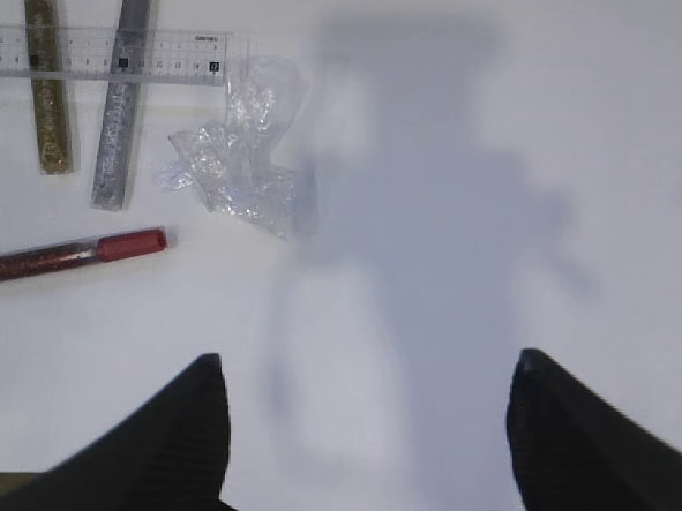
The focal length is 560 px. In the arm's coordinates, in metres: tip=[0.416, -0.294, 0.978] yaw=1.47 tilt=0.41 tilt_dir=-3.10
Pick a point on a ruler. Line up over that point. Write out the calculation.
Ruler: pixel (182, 57)
Where the gripper would land: (381, 284)
Error right in the image ~ -0.113 m
Error up in the image ~ 0.129 m
Image right, in the arm's axes = (cos(yaw), sin(yaw)) = (cos(1.47), sin(1.47)) = (0.101, 0.995)
Image up, in the arm's axes = (-sin(yaw), cos(yaw)) = (-0.995, 0.101)
Move = error right * image right + error up * image up = -0.113 * (0.101, 0.995) + 0.129 * (-0.995, 0.101) = (-0.140, -0.099) m
New position = tip + move = (0.416, -0.294) + (-0.140, -0.099) = (0.276, -0.393) m
Distance to move = sqrt((-0.140)**2 + (-0.099)**2) = 0.171 m
Lined up already (within 0.02 m)? 0.171 >= 0.02, so no
